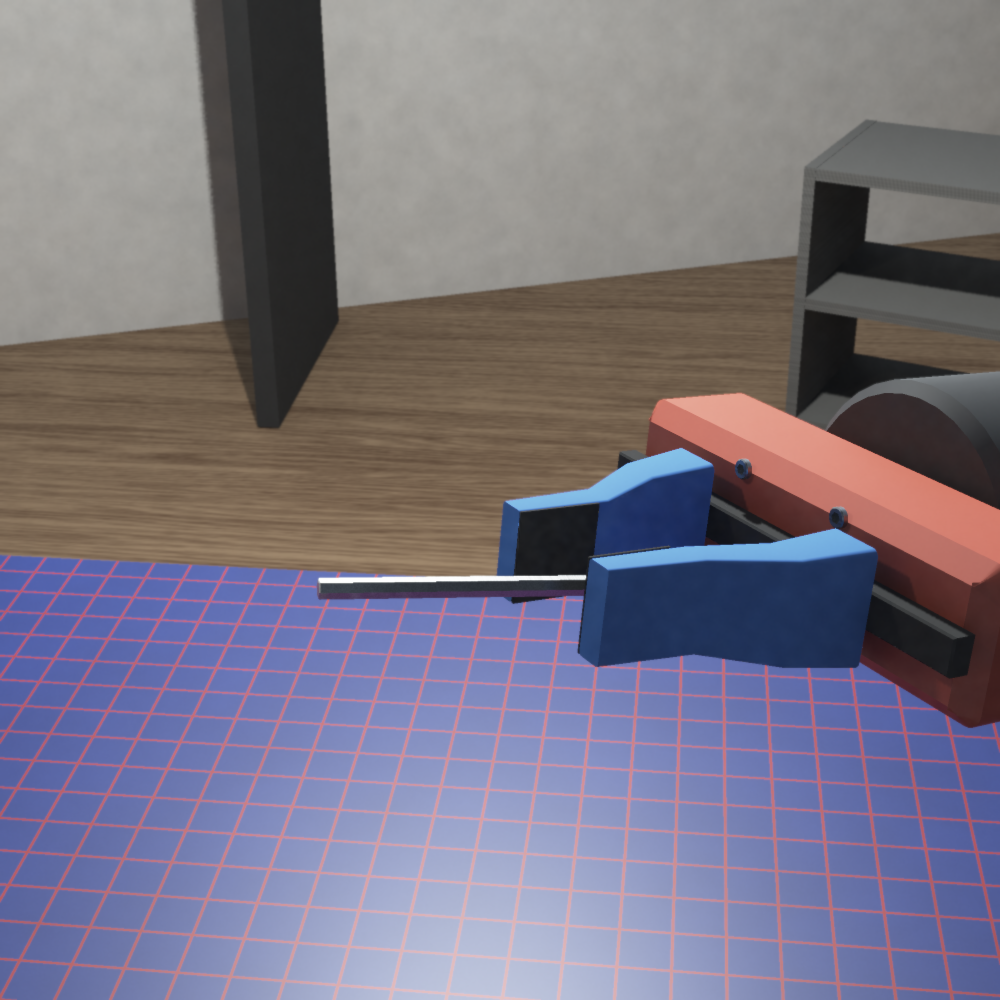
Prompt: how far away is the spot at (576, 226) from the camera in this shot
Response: 3.33 m

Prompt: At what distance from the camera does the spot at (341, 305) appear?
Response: 3.25 m

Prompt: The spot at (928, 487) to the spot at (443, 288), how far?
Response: 2.97 m

